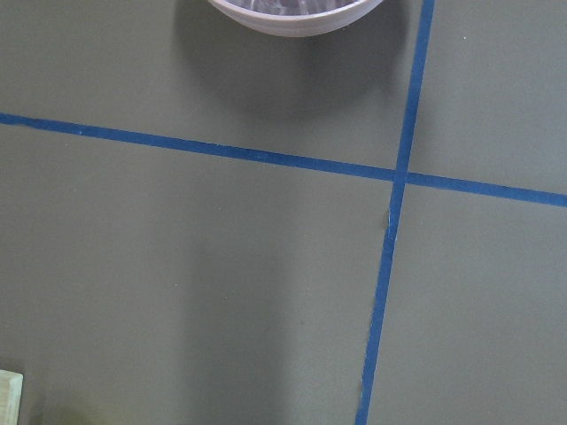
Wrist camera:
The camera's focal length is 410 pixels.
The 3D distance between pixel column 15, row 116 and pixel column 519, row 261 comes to 46.8 centimeters.
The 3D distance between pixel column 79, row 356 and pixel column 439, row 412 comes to 32.3 centimeters.
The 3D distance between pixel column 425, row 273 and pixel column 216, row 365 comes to 20.0 centimeters.
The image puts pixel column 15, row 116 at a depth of 37.8 centimeters.
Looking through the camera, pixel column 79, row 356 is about 37.3 centimeters away.
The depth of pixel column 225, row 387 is 36.3 centimeters.
